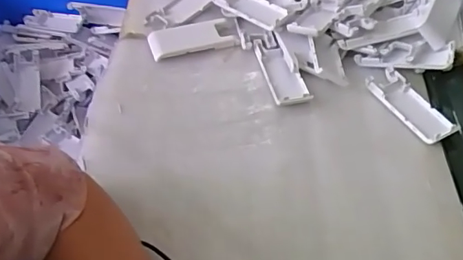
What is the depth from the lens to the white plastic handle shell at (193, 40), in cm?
57.4
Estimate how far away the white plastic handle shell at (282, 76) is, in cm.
55.4
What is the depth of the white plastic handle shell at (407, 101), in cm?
52.5
